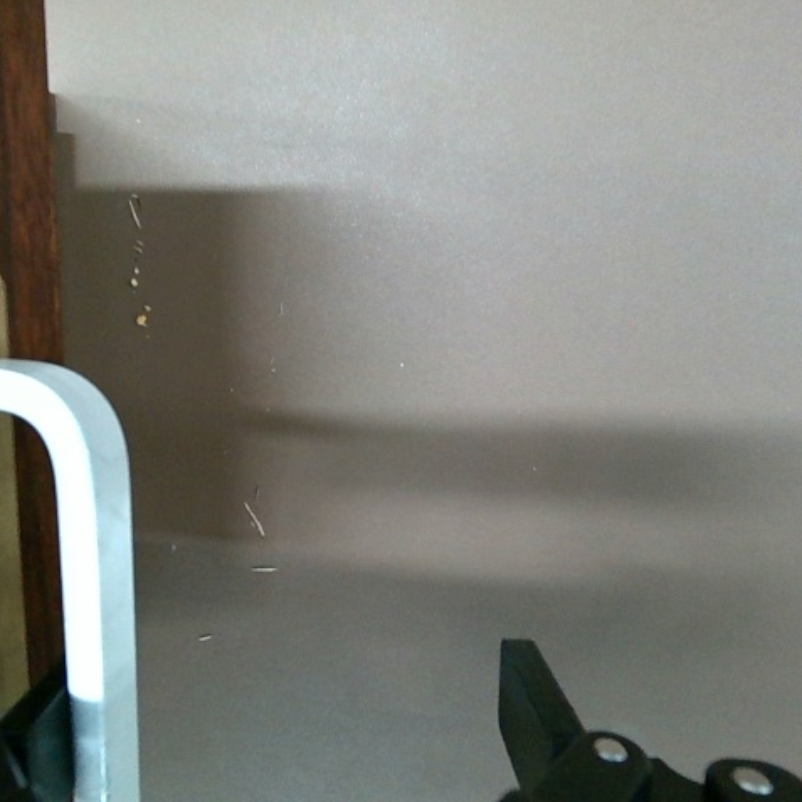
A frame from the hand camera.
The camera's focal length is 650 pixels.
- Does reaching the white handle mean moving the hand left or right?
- Left.
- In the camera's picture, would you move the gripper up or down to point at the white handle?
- Up.
